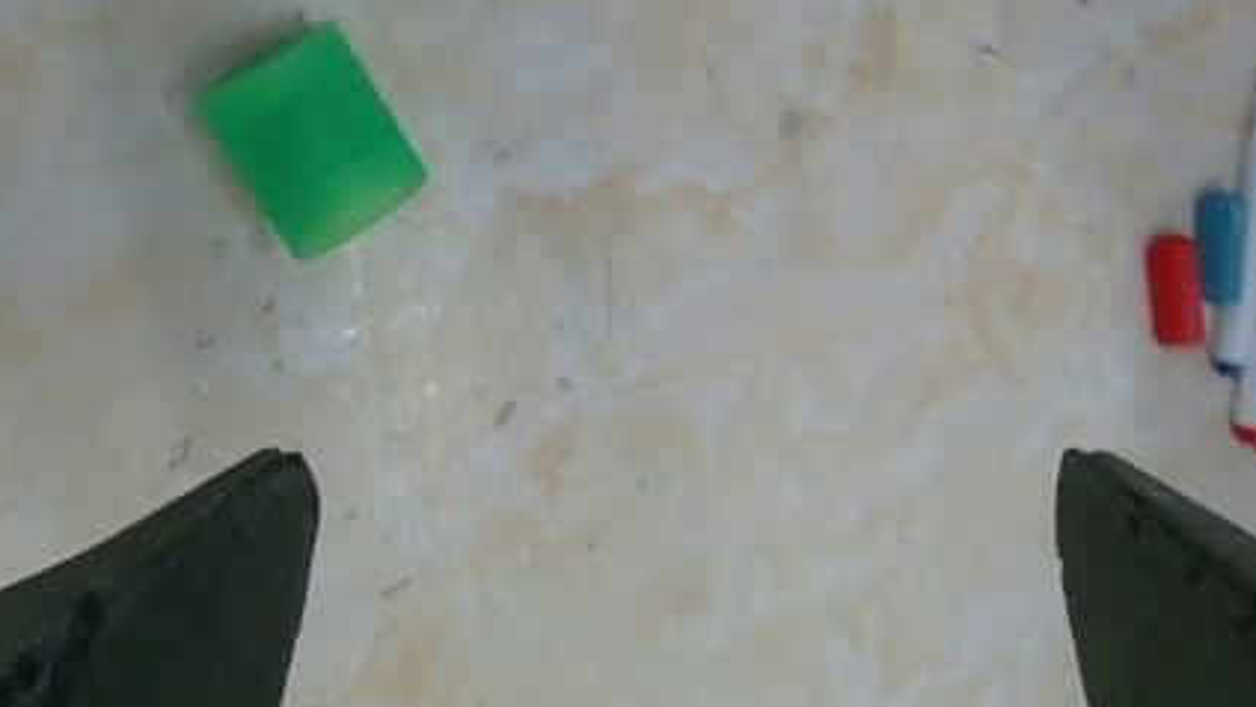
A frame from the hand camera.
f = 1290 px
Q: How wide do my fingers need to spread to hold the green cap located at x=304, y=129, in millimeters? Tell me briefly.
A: The estimated width of the green cap located at x=304, y=129 is 25 millimeters.
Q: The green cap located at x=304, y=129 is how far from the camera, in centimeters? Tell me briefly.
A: The green cap located at x=304, y=129 sits 20.2 centimeters from the camera.
